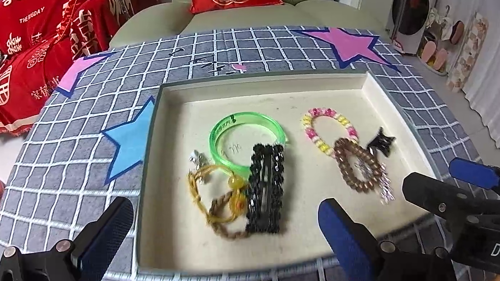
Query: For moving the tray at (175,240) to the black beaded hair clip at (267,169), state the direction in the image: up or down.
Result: up
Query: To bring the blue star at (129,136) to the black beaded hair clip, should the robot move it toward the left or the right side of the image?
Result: right
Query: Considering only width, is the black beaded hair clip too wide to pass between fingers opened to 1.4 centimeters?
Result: Yes.
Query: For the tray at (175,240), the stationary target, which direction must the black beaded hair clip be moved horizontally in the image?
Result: left
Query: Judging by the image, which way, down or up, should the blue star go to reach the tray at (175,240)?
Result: down
